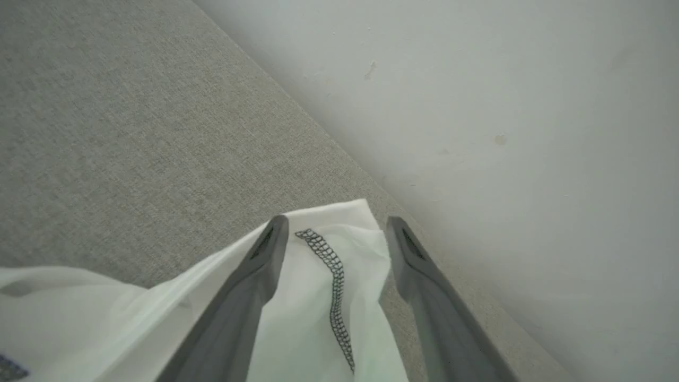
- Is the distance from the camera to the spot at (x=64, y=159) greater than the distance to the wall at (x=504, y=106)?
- No.
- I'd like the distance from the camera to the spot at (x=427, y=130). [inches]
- 9.9 in.
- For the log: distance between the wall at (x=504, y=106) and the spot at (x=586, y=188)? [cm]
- 9.5 cm.
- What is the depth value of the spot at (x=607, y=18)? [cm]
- 13.6 cm.
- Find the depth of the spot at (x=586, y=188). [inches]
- 7.9 in.
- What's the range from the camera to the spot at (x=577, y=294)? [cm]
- 27.2 cm.
